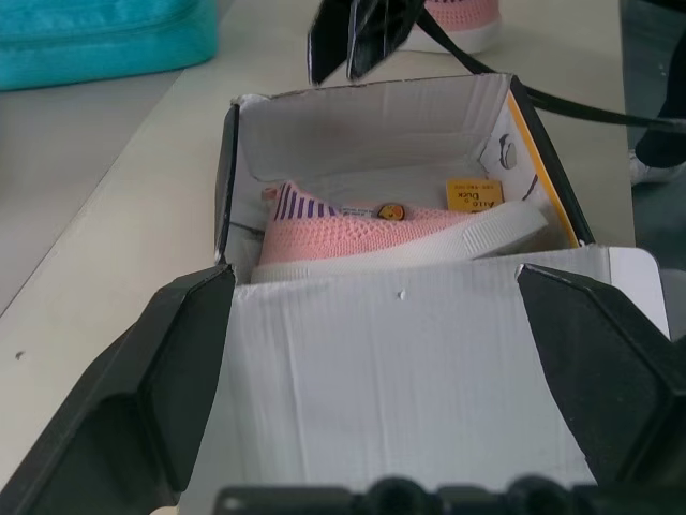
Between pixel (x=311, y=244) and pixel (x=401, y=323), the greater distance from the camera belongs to pixel (x=311, y=244).
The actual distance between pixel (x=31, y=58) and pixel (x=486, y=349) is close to 37.7 cm.
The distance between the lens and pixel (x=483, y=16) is 34.2 cm.
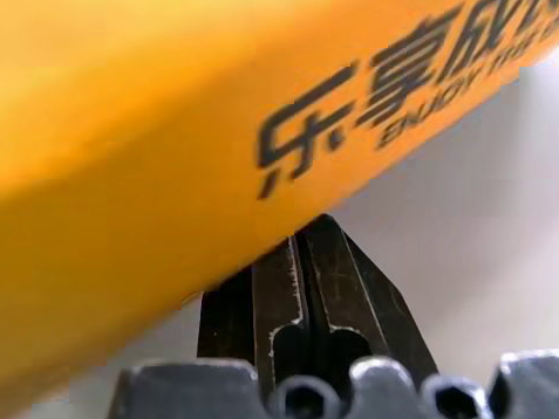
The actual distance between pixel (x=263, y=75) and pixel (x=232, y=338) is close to 3.4 cm.
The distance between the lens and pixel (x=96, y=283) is 5.9 cm.
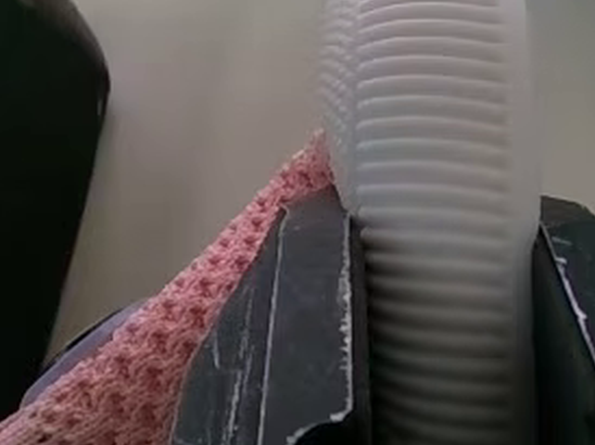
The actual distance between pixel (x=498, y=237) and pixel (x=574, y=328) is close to 1.3 cm.
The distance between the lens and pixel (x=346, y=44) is 8.9 cm.
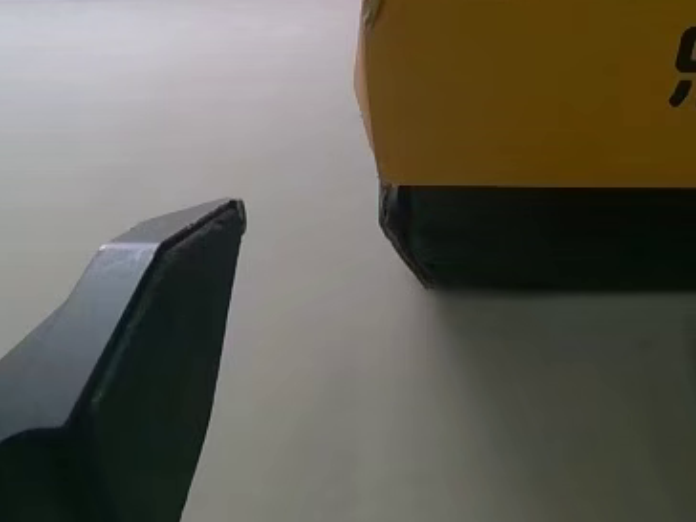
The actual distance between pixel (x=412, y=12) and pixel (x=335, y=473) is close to 7.4 cm.
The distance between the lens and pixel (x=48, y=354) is 6.9 cm.
